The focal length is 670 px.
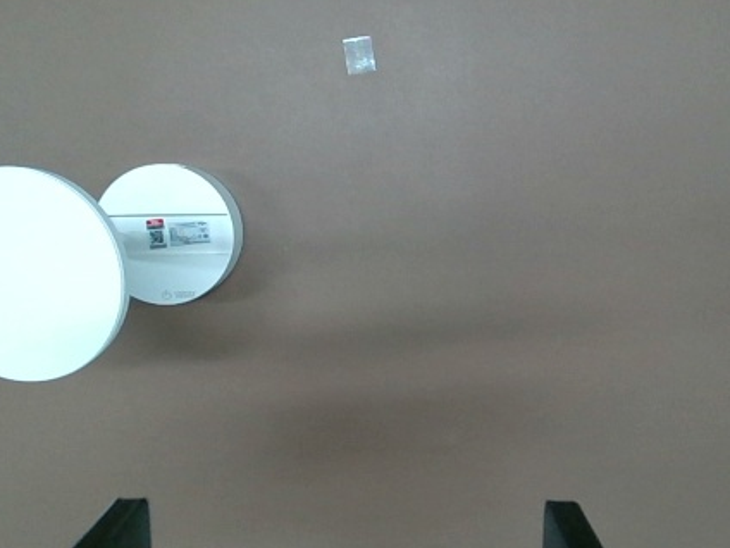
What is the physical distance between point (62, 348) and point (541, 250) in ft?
1.28

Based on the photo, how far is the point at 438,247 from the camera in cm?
58.6

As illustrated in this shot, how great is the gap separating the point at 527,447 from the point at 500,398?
5.3cm

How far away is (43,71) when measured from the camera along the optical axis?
574mm

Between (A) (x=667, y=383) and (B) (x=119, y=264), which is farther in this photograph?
(A) (x=667, y=383)

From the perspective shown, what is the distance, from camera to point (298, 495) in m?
0.62

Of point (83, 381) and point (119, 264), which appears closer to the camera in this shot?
point (119, 264)

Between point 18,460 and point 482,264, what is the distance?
46.3cm

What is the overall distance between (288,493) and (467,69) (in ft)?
1.36

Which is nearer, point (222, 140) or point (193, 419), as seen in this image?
point (222, 140)

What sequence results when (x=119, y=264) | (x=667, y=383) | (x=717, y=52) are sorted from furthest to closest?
(x=667, y=383) > (x=717, y=52) > (x=119, y=264)

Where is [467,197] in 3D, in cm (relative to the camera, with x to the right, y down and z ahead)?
(9.0, -6.7, 57.9)

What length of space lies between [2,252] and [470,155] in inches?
14.45

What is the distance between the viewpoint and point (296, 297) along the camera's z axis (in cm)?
59.7

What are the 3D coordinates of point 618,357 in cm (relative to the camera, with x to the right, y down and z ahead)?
(23.0, 7.5, 59.6)

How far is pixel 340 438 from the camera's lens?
24.19 inches

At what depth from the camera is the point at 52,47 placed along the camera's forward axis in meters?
0.57

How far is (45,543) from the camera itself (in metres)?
0.64

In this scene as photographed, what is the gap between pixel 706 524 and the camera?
61.7 cm

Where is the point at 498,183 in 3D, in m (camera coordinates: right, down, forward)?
(0.116, -0.079, 0.576)

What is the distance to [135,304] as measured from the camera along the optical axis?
23.72 inches

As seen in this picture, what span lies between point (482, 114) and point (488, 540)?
39.2 cm

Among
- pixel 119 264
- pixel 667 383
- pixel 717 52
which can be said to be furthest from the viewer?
pixel 667 383
